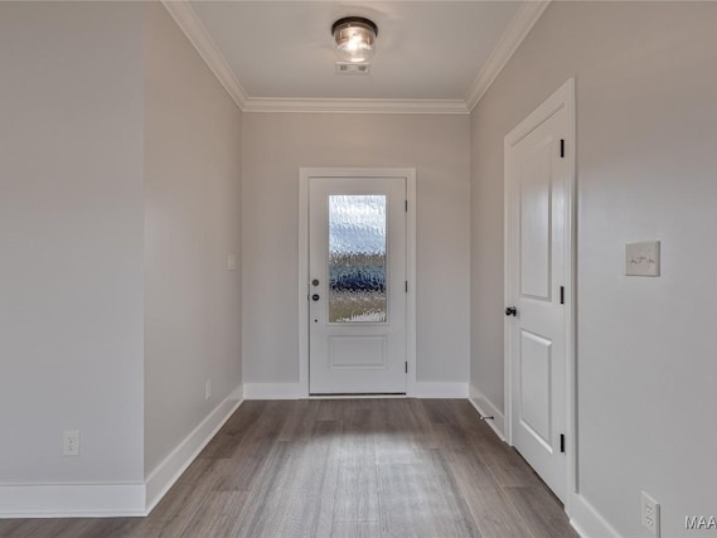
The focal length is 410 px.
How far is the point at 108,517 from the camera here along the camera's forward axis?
1978 mm

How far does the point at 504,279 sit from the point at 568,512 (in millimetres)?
1389

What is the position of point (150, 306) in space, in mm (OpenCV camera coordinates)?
(-1022, 186, 2048)

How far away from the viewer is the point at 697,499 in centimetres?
122

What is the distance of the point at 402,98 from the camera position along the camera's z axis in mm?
3600

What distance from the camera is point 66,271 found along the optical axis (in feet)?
6.47

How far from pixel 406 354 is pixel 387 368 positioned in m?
0.21

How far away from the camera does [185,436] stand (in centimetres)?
250

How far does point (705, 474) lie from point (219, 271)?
113 inches

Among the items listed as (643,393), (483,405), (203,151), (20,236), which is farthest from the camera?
(483,405)

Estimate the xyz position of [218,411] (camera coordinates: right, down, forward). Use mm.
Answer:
(-1030, 1049, 3064)

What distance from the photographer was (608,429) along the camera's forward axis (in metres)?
1.65

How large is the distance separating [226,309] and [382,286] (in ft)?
4.43

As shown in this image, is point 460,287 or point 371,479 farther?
point 460,287

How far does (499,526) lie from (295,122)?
331 cm

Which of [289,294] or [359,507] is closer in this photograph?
[359,507]

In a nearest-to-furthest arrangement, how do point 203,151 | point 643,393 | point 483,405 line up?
point 643,393, point 203,151, point 483,405

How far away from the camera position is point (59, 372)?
197 cm

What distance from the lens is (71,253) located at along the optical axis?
197 cm

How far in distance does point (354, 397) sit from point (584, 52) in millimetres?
3020

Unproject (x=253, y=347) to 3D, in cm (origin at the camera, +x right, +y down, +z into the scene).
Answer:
(-94, 70, 373)

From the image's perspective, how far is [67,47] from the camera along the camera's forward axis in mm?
1969
